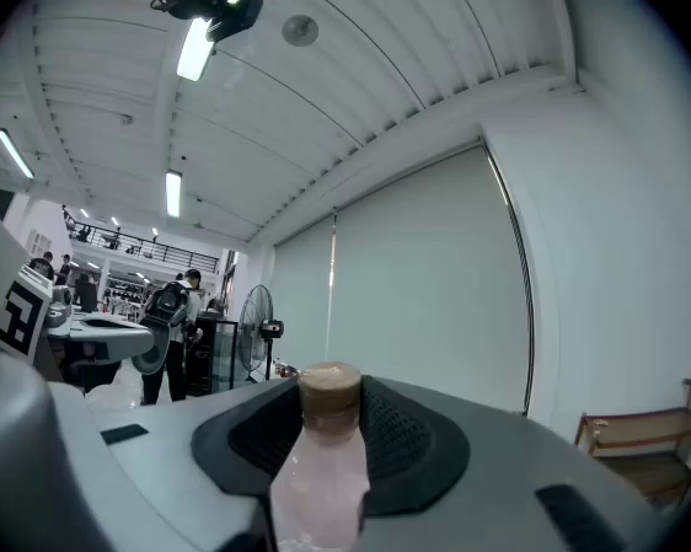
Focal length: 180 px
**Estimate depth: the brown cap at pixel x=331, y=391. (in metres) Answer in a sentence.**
The camera is 0.09 m from the brown cap at pixel x=331, y=391.

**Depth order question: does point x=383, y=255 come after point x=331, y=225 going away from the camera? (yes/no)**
no

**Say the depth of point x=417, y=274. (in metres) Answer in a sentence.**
The camera is 1.44 m from point x=417, y=274.

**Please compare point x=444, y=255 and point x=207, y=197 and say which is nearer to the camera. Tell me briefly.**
Point x=444, y=255.

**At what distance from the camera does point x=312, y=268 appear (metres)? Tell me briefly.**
About 2.51 m.

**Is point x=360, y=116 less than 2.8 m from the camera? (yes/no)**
yes

